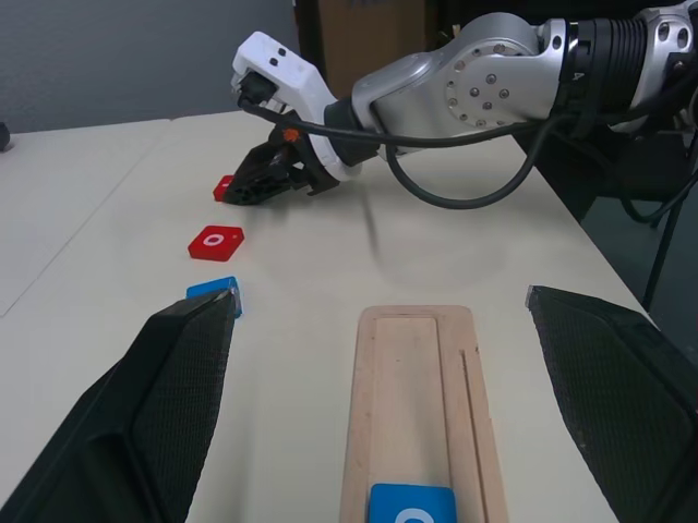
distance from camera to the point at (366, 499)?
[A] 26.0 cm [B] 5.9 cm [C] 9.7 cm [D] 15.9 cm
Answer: [D] 15.9 cm
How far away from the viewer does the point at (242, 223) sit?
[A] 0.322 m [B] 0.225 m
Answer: [A] 0.322 m
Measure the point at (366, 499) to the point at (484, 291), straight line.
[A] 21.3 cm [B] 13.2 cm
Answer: [B] 13.2 cm
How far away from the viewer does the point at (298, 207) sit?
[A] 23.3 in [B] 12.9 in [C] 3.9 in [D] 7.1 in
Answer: [B] 12.9 in
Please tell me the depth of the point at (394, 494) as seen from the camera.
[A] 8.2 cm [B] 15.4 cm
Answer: [B] 15.4 cm
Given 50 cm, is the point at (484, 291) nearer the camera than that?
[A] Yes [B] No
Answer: [A] Yes
